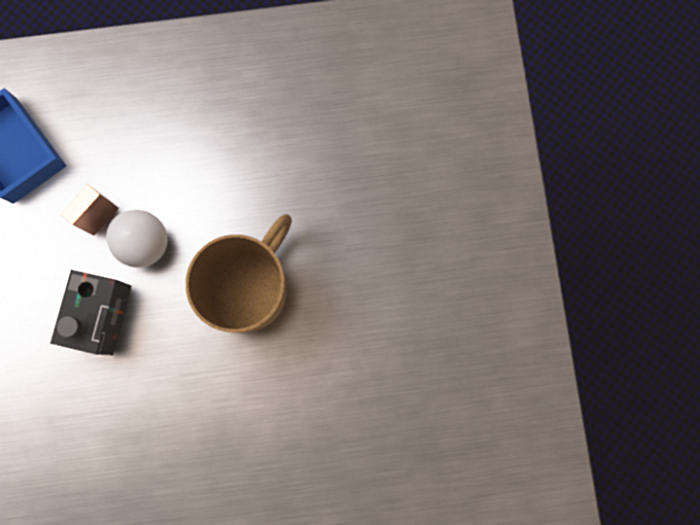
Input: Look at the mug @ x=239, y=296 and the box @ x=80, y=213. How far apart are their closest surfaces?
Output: 0.12 m.
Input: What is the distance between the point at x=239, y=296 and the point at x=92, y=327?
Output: 0.15 m.
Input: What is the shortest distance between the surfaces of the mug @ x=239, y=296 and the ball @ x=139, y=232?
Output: 0.05 m.
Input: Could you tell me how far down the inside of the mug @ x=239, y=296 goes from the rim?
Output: 0.08 m.
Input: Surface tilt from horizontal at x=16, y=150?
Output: 0°.
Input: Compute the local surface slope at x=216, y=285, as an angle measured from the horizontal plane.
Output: 0°.
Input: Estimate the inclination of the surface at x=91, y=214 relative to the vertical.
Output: 0°.
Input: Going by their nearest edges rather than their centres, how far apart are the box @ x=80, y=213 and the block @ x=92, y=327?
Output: 0.04 m.
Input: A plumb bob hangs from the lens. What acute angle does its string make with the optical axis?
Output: 8°.
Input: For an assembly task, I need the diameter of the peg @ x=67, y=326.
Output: 0.02 m.
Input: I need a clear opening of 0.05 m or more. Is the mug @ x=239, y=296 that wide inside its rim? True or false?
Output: True.
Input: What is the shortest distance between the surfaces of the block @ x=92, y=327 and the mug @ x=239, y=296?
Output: 0.08 m.
